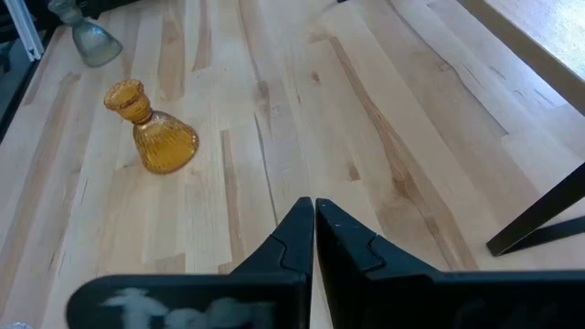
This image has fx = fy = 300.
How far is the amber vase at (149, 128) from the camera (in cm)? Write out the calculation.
Real size ≈ 10.0 cm
Opposite edges: (110, 89), (184, 163)
Size in the image = √((184 − 110)² + (163 − 89)²) = 105 px
Depth = focal length × real size ÷ size in the image = 300 × 10.0 ÷ 105 = 28.6 cm
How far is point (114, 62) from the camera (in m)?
0.478
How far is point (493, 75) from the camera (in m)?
0.318
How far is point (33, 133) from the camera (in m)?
0.414
